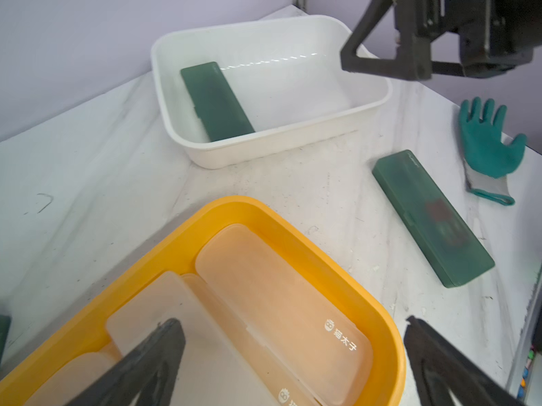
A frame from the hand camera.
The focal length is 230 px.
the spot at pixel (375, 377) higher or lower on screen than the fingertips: lower
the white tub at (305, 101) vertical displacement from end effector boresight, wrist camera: up: 4.9 centimeters
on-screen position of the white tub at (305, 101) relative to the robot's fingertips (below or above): above
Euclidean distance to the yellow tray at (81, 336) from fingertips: 22.5 centimeters
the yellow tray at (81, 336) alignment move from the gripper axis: left: 18.9 centimeters, down: 10.1 centimeters
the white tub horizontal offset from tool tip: right: 1.2 centimeters
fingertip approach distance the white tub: 41.5 centimeters
